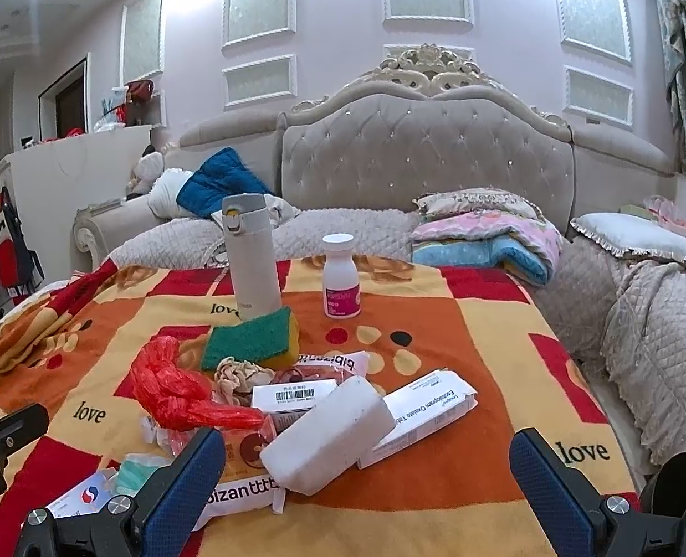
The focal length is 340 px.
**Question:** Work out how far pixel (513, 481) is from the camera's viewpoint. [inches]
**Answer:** Depth: 7.8 in.

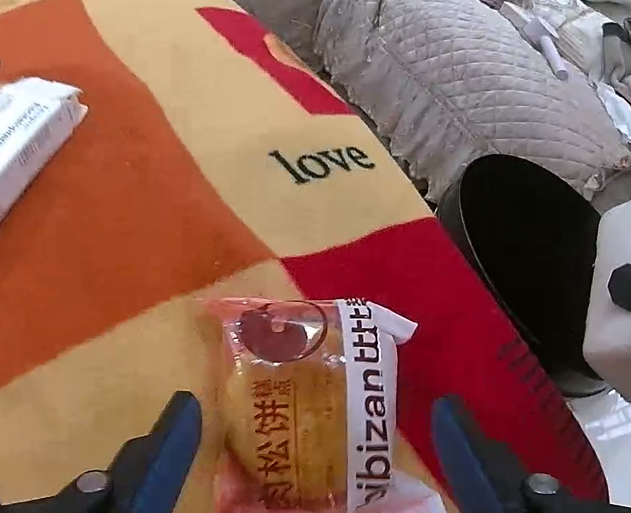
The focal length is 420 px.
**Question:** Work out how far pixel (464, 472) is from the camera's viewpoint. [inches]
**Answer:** Depth: 3.2 in.

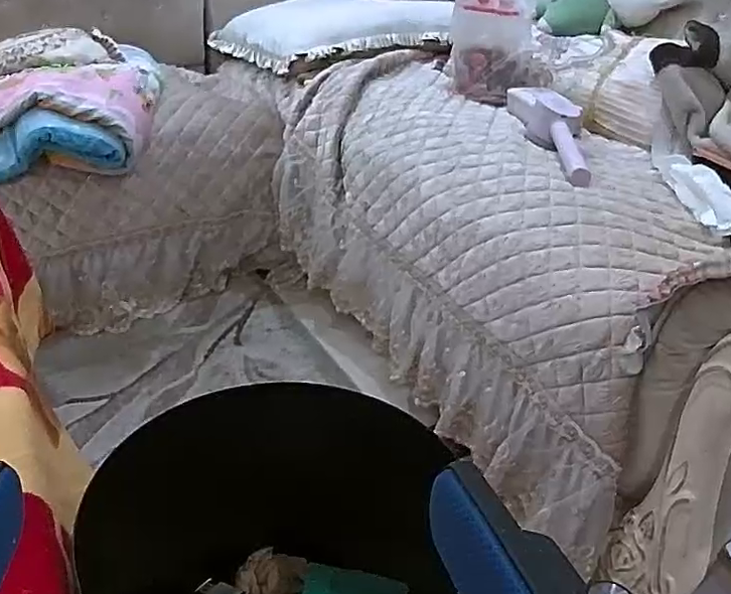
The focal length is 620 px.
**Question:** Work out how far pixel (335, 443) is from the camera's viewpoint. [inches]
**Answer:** Depth: 14.4 in.

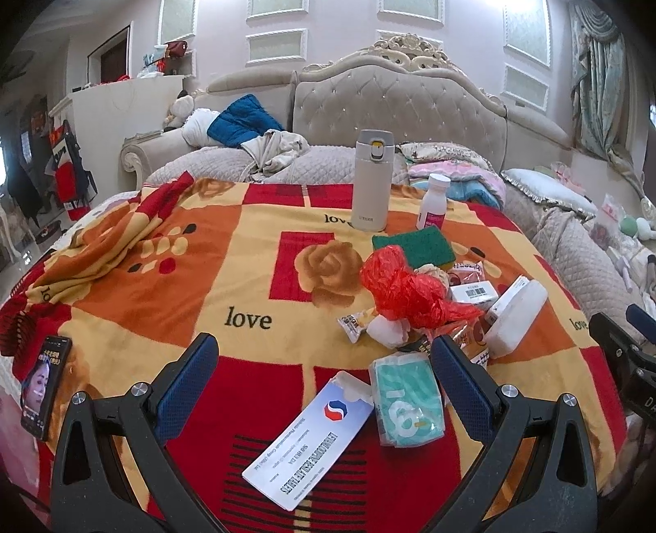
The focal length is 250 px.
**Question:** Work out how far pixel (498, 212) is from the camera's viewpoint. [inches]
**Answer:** Depth: 21.8 in.

